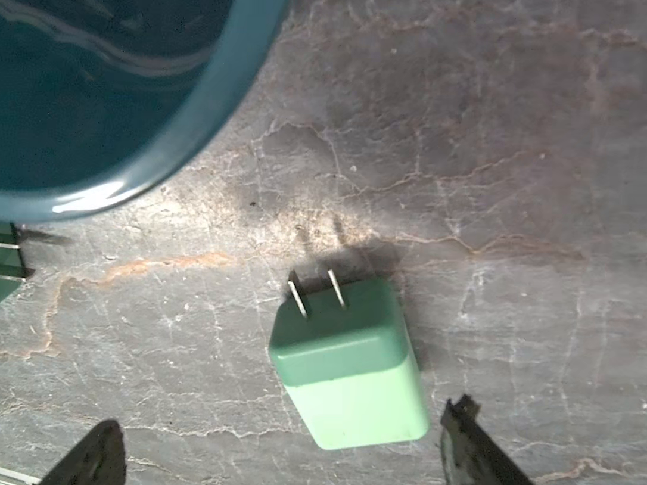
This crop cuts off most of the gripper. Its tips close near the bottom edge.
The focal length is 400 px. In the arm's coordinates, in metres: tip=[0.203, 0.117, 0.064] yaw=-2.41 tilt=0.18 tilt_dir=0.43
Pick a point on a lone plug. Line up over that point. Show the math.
Lone plug: at (351, 370)
Where the gripper would land: (298, 362)
Offset right in the picture ≈ 0.016 m
Offset up in the picture ≈ -0.001 m
Picture right, in the arm's axes = (cos(yaw), sin(yaw)) = (cos(-2.41), sin(-2.41)) = (-0.744, -0.668)
Picture up, in the arm's axes = (-sin(yaw), cos(yaw)) = (0.668, -0.744)
Move = offset right × picture right + offset up × picture up = 0.016 × (-0.744, -0.668) + (-0.001) × (0.668, -0.744) = (-0.013, -0.010) m
New position = tip + move = (0.203, 0.117) + (-0.013, -0.010) = (0.190, 0.107) m
Length of the move = √((-0.013)² + (-0.010)²) = 0.016 m
Lined up to begin with (within 0.02 m)? 0.016 < 0.02, so yes
